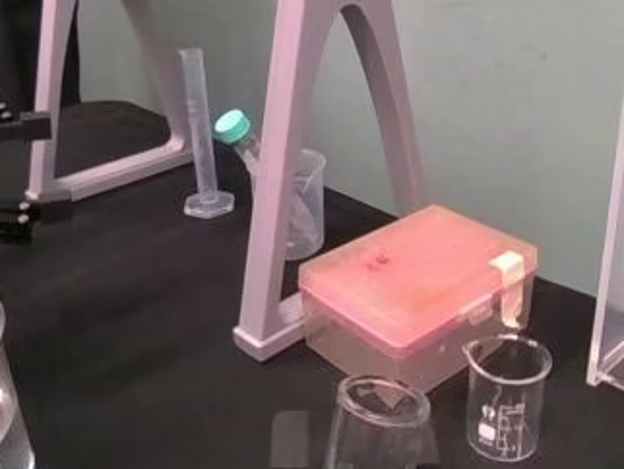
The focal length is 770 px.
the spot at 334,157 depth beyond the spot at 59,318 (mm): 541
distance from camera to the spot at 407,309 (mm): 403
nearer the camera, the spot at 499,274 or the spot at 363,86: spot at 499,274
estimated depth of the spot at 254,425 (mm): 410
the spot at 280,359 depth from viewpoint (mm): 456
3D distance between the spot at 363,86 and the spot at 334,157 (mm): 130
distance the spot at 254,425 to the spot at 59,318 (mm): 170
